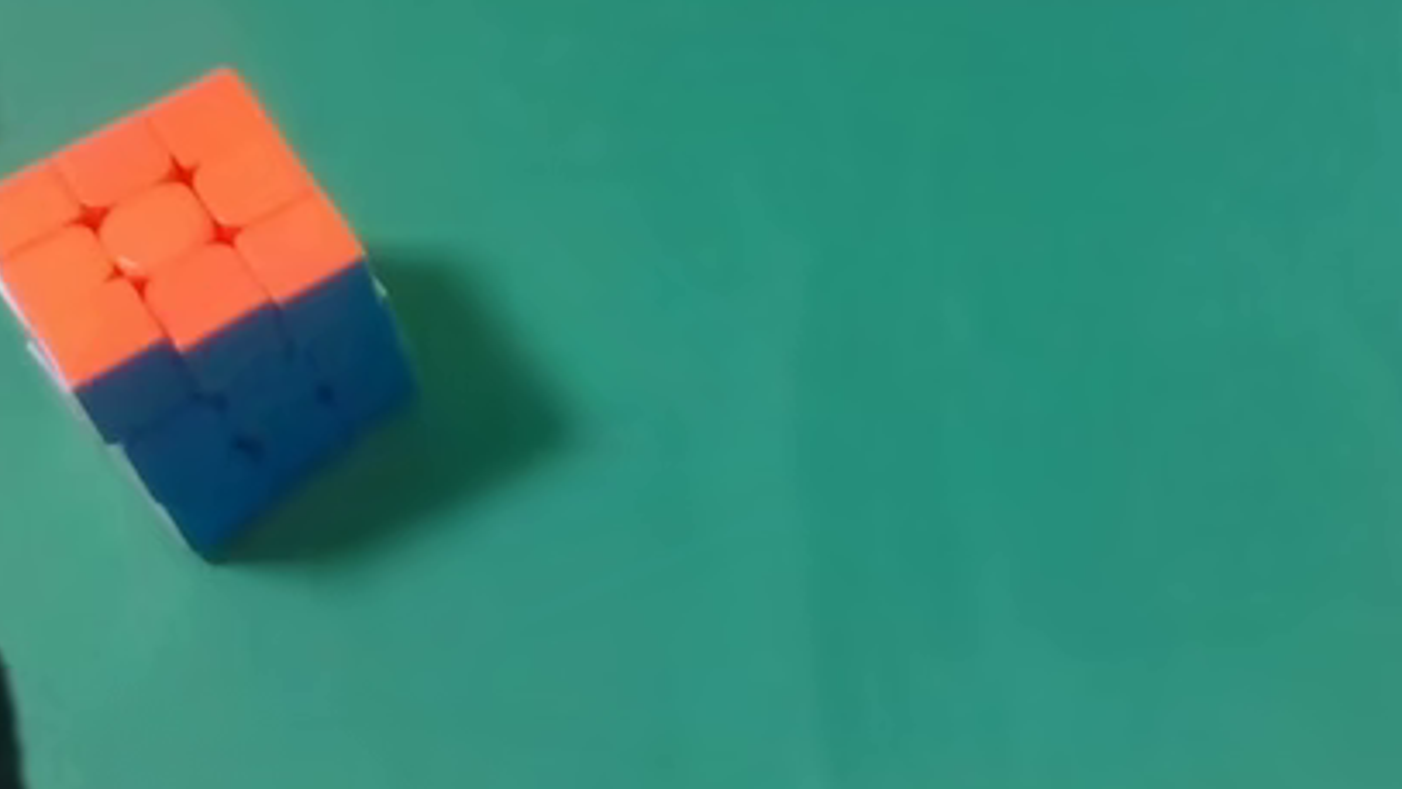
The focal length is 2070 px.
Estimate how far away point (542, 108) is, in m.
0.470
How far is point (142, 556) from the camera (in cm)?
40.2
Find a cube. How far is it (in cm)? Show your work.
Position in the image: (191, 291)
Edge pixels: (83, 140), (322, 469)
Size in pixels = √((322 - 83)² + (469 - 140)²) = 407 px
True size ≈ 7.8 cm
Depth = focal length × true size / size in pixels = 2070 × 7.8 / 407 = 39.7 cm
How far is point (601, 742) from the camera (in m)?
0.370
